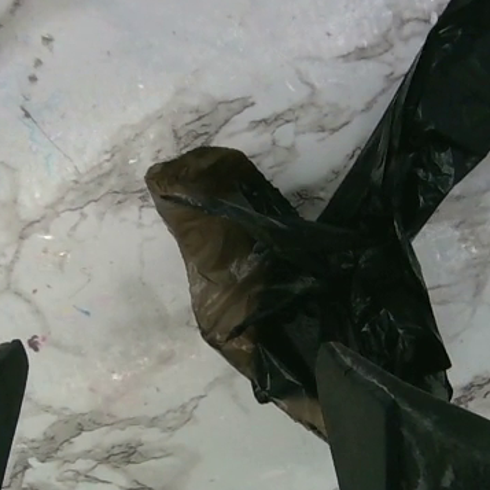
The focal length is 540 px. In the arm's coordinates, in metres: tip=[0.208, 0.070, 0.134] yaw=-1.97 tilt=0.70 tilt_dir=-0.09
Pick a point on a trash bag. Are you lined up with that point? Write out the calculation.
Trash bag: pixel (284, 283)
Going straight down, the gripper lands at: (226, 292)
Error right in the image ≈ 0.024 m
Error up in the image ≈ 0.005 m
Image right, in the arm's axes = (cos(yaw), sin(yaw)) = (cos(-1.97), sin(-1.97)) = (-0.389, -0.921)
Image up, in the arm's axes = (-sin(yaw), cos(yaw)) = (0.921, -0.389)
Move = error right × image right + error up × image up = 0.024 × (-0.389, -0.921) + 0.005 × (0.921, -0.389) = (-0.005, -0.024) m
Target = tip + move = (0.208, 0.070) + (-0.005, -0.024) = (0.203, 0.046) m
Distance to move = √((-0.005)² + (-0.024)²) = 0.025 m
Lined up (within 0.02 m)? 0.025 ≥ 0.02, so no
